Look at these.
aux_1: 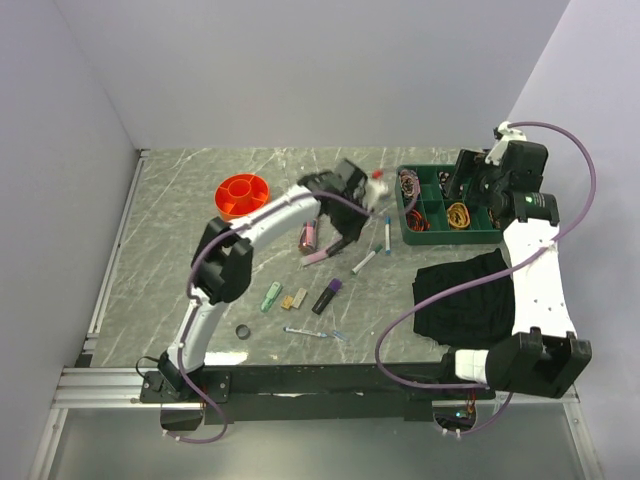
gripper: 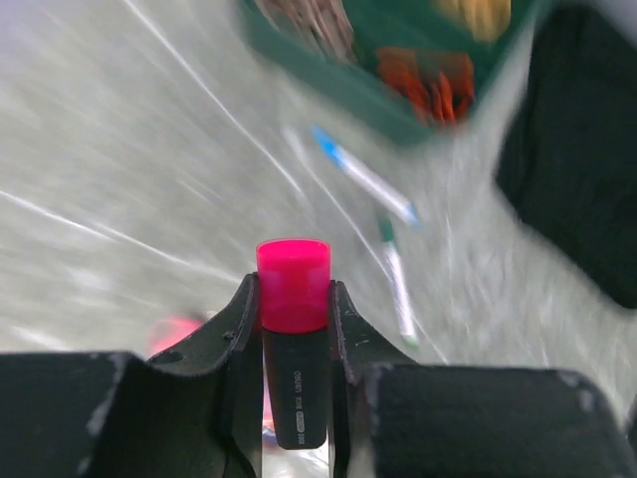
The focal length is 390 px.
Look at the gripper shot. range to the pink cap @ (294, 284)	131 mm.
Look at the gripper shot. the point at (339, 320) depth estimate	101 mm.
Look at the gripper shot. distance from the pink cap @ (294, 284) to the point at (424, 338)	279 mm.
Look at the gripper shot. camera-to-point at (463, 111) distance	335 mm.
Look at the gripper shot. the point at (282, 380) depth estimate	137 mm.
